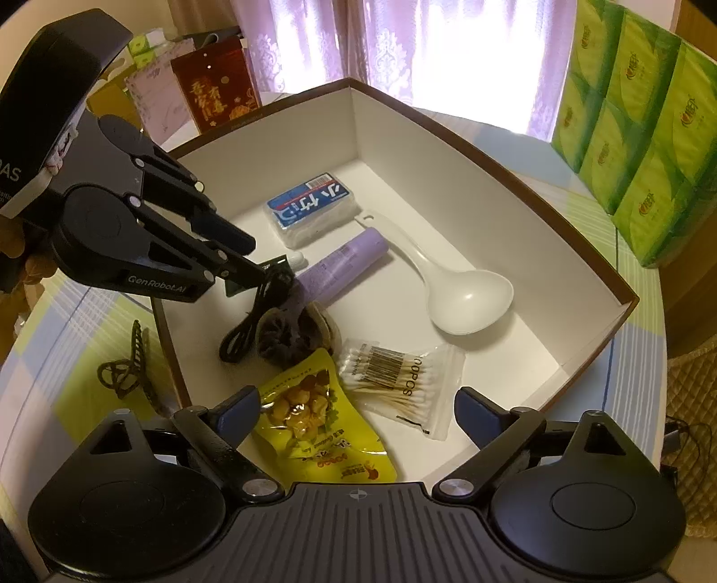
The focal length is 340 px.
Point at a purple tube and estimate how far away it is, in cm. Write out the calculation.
Pixel: (322, 282)
Endpoints: (290, 305), (385, 239)
Size in the image = sqrt((385 - 290)^2 + (305 - 239)^2) = 116 px
Actual size: about 10.0 cm
Distance = focal length * actual size / size in the image = 340 * 10.0 / 116 = 29.3 cm
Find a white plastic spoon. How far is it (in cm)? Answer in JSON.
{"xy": [464, 302], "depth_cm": 27.0}
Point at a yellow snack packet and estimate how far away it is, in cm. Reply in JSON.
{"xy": [319, 438], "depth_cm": 21.5}
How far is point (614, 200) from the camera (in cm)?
30.8
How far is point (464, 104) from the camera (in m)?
1.15
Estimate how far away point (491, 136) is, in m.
0.41
